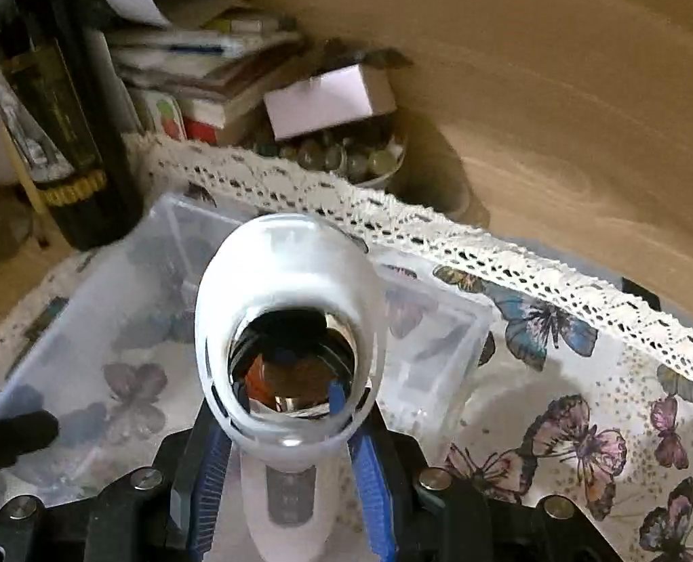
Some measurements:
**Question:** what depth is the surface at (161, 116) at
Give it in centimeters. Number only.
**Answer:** 25.6

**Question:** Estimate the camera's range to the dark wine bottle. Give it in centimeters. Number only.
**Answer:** 18.7

